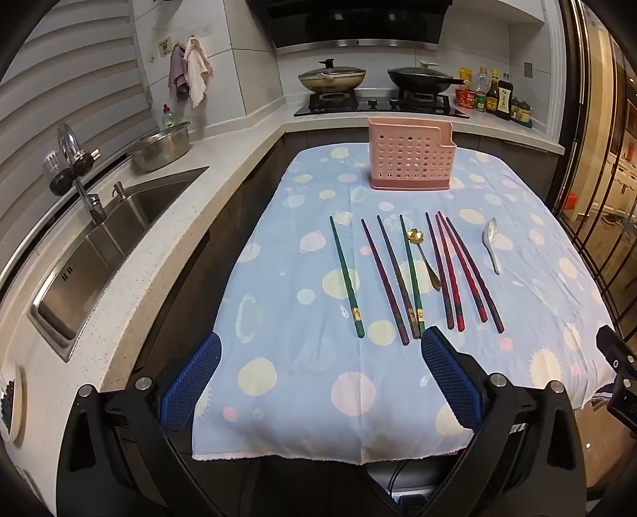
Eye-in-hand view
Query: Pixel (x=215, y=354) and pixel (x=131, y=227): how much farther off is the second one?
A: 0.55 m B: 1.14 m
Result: A
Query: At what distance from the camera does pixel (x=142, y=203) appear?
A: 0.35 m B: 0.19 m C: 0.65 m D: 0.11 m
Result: C
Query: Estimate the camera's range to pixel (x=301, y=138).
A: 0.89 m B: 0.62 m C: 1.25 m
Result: A
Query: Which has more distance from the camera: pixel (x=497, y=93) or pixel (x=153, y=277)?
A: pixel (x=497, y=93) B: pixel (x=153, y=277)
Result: A
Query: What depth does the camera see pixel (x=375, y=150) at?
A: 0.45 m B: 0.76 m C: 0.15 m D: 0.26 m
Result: A
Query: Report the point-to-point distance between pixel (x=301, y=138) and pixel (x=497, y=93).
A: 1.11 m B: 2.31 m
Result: A
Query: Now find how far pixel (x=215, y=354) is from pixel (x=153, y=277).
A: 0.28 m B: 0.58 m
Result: A
